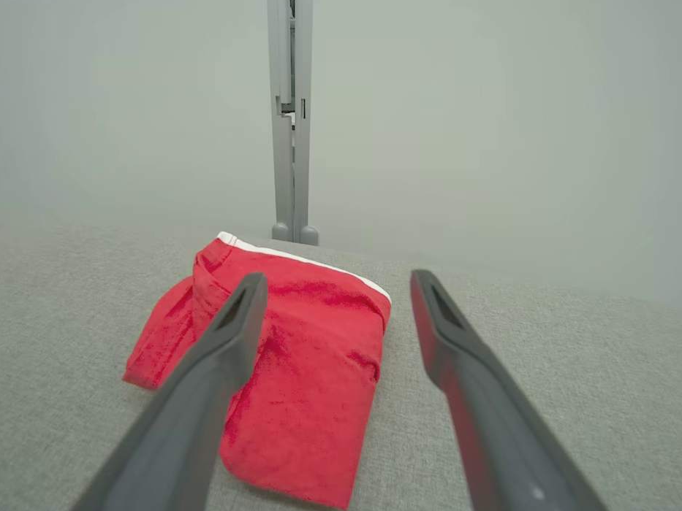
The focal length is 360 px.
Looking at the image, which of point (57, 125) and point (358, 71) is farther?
point (57, 125)

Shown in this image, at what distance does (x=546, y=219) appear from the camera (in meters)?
0.702

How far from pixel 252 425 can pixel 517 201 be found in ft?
2.163

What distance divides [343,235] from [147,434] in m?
0.745

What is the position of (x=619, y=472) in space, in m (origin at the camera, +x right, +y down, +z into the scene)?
(0.171, 0.134, 0.222)

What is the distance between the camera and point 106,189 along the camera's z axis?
857 mm

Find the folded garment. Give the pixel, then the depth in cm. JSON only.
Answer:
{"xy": [303, 379], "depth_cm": 22.0}

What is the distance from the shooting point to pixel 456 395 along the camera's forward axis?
75 mm

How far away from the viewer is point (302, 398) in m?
0.212

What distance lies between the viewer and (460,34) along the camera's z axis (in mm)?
587

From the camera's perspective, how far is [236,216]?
82.4 centimetres

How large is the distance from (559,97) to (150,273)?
2.202ft

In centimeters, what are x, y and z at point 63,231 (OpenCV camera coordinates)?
(-35.3, -3.1, 44.1)

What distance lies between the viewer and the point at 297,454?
19.2 cm

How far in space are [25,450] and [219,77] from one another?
0.670m

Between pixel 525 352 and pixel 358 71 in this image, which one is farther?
pixel 358 71

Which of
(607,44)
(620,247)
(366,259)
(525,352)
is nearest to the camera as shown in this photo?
(525,352)

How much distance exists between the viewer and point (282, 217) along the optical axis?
2.650ft
